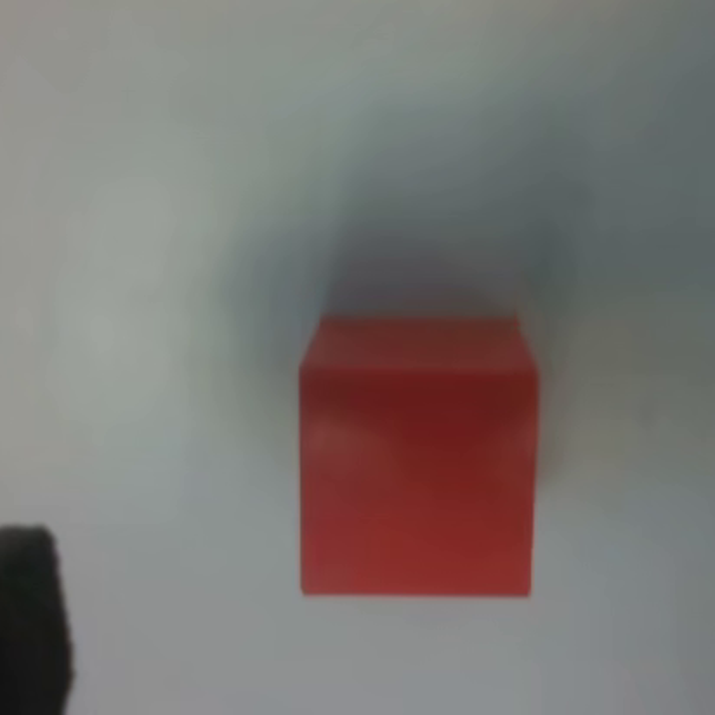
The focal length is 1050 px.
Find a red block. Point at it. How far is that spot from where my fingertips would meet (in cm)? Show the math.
Where the fingertips would meet: pixel (428, 563), depth ≈ 12.0 cm
Red block: pixel (415, 406), depth ≈ 17.2 cm
Forward = object depth − fingertip depth = 17.2 − 12.0 = 5.2 cm
Right of the fingertips ≈ -0.1 cm
Down from the fingertips ≈ -1.2 cm
Distance = √(forward² + right² + down²) = √(5.2² + (-0.1)² + (-1.2)²) = 5.3 cm
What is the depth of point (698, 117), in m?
0.202
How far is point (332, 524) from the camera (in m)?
0.176
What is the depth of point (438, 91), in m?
0.201
